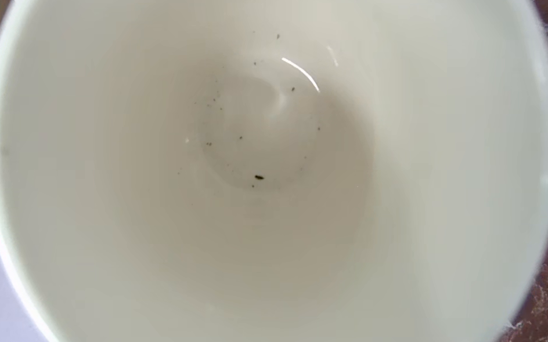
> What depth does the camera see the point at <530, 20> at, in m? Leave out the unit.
0.055
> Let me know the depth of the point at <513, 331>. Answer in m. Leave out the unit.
0.317
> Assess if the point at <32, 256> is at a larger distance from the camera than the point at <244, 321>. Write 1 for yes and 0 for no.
0
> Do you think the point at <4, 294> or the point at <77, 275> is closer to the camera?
point at <77, 275>
